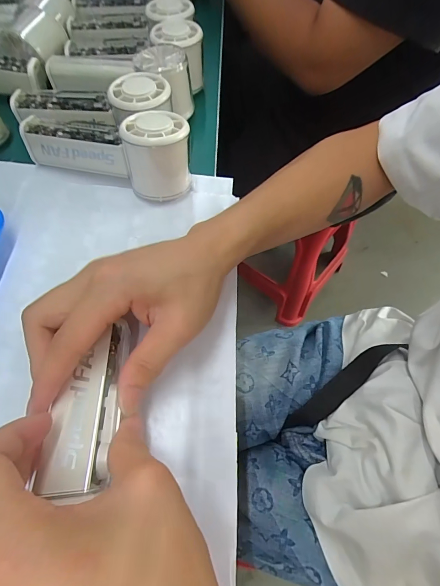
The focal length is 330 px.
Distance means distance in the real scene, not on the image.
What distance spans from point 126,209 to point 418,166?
251 millimetres

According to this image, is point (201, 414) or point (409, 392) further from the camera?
point (409, 392)

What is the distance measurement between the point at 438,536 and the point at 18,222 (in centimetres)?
42.8

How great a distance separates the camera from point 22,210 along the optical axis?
0.29m

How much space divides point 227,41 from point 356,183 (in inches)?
19.04

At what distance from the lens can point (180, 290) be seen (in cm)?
19.4

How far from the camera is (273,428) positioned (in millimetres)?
347

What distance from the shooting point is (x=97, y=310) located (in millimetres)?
177

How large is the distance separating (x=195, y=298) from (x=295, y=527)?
0.848 ft

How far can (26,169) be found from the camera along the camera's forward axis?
32.0 cm

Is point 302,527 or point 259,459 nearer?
point 302,527

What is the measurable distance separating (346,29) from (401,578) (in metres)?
0.56

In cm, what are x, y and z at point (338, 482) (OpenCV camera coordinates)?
(10.7, 17.1, 29.8)

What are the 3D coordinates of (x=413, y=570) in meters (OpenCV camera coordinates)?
(0.158, 0.226, 0.269)

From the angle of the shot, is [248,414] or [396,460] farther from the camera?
[248,414]

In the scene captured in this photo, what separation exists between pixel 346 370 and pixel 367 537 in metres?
0.15

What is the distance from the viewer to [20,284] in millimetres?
258

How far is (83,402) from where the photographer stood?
18.6 cm

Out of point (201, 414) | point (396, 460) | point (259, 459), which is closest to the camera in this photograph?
point (201, 414)

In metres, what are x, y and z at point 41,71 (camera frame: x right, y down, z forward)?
(-0.191, -0.236, 0.354)

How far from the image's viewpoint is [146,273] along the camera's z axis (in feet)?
0.61

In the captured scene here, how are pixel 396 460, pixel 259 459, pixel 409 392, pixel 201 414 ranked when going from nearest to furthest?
pixel 201 414 < pixel 396 460 < pixel 409 392 < pixel 259 459

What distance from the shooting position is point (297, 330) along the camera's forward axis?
0.41 metres
